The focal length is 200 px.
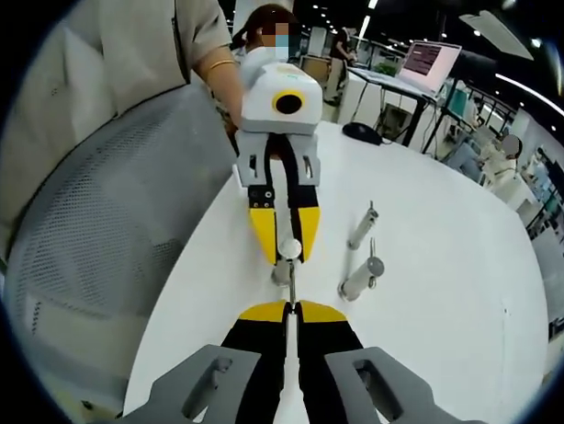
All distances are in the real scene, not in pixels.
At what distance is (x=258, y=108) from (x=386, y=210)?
0.250m

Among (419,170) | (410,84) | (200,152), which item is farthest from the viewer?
(410,84)

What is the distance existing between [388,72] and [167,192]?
3316 millimetres

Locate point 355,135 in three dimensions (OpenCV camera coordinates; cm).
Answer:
(18.6, -19.5, 44.3)

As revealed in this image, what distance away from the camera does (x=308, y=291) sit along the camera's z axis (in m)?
0.194

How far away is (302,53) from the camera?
4.015 meters

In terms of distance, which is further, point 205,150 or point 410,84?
point 410,84

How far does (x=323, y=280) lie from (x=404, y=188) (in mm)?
270

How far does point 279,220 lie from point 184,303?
157 millimetres

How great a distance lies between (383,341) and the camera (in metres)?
0.154

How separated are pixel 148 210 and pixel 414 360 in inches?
14.80

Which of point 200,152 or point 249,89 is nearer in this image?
point 249,89

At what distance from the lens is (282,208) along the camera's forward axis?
27.0cm

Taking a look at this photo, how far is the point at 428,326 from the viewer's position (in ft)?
0.526

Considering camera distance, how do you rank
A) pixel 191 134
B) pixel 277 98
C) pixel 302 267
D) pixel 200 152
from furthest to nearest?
pixel 200 152
pixel 191 134
pixel 302 267
pixel 277 98

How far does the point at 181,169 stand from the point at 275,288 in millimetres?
203

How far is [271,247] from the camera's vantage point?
0.155 metres

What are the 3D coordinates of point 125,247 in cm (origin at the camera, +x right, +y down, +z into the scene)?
(-19.5, 4.3, 18.1)

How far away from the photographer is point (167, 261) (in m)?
0.246

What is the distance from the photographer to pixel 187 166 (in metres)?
0.256

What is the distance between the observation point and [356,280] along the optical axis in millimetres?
164

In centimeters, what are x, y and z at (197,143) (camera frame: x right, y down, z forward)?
(-12.8, -10.5, 26.3)

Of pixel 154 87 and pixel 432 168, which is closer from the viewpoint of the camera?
pixel 154 87
